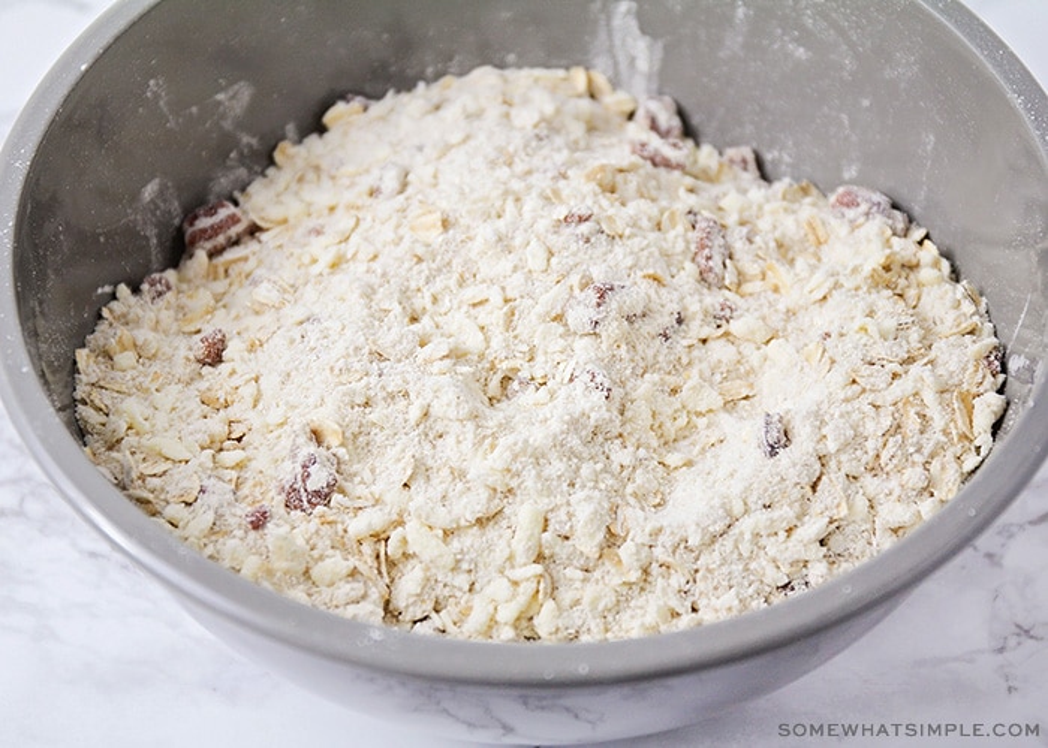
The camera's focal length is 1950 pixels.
The picture puts point (180, 147) at a depth of 0.447 metres.
Looking through the camera, the crumbly dough mixture @ (539, 368) is about 0.402 metres away.
Seen from the camera, of point (680, 567) and point (678, 207) the further one is point (678, 207).
Straight-line distance, the chopped pecan piece @ (216, 228) to the crumbly dough mixture @ (539, 368): 0.090 metres.
The range from the camera to the chopped pecan piece @ (216, 228) is 0.443 metres.
From the lens, point (951, 286) is about 0.422 metres away.
The vector from point (678, 207) to point (951, 286) has a length of 0.062 metres.
The 3D distance between point (680, 567) and point (180, 147) comes to 0.158 metres.
